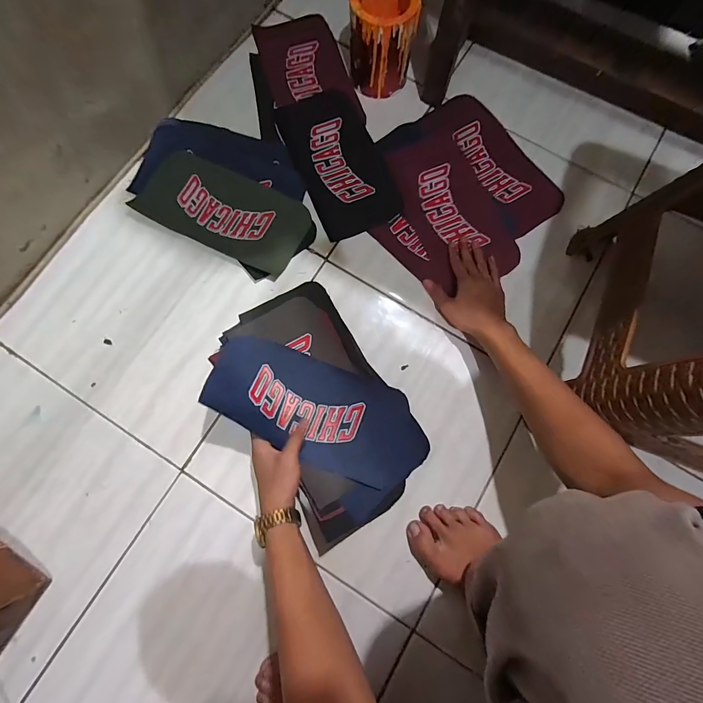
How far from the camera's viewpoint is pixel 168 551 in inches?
21.31

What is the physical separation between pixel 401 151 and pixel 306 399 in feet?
1.57

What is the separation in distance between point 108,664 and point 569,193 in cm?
100.9

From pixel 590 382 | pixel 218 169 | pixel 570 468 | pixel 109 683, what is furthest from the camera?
pixel 218 169

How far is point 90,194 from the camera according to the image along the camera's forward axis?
2.025 feet

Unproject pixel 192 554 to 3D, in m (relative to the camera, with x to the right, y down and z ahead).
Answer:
(-0.227, 0.288, 0.538)

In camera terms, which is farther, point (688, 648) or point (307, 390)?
point (307, 390)

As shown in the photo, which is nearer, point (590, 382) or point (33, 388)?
point (590, 382)

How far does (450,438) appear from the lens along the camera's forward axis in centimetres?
57.2

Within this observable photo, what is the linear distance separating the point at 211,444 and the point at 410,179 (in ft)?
1.83

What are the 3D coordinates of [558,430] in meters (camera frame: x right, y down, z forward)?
(0.228, 0.086, 0.409)

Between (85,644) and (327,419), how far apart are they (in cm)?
44.6

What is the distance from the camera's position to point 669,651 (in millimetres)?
129

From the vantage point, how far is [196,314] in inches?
23.79

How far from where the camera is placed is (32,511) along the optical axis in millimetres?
546

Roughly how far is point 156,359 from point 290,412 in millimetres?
240

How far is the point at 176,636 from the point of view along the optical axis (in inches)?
20.39

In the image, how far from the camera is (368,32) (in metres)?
0.57

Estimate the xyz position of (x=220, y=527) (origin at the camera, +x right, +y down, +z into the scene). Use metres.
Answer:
(-0.187, 0.251, 0.538)

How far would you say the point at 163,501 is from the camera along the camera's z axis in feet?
1.82

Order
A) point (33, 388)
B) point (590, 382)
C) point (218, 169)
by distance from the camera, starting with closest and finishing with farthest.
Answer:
point (590, 382) → point (33, 388) → point (218, 169)

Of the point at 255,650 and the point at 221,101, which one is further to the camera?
the point at 221,101

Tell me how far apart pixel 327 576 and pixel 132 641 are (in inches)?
10.82
